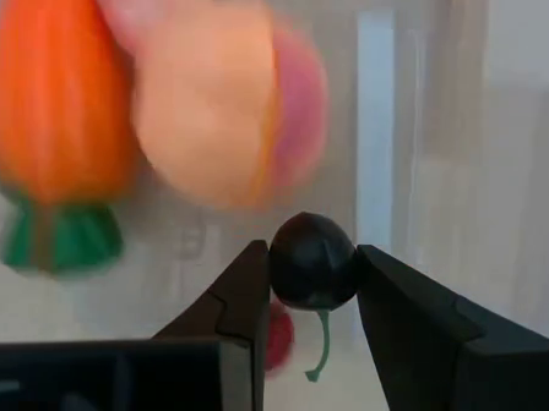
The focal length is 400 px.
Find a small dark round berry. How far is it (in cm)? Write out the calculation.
Location: (311, 261)
Opposite edges: (277, 297), (352, 297)
Size in the image = 352 − 277 = 75 px
Real size ≈ 1.8 cm
Depth = focal length × real size ÷ size in the image = 400 × 1.8 ÷ 75 = 9.6 cm
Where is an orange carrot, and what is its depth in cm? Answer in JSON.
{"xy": [47, 105], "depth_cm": 9.9}
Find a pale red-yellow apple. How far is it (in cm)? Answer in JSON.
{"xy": [224, 105], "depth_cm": 8.9}
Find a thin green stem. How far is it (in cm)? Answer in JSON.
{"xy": [326, 336], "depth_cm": 14.2}
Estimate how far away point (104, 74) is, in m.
0.107
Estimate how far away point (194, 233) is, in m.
0.138
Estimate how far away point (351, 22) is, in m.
0.129
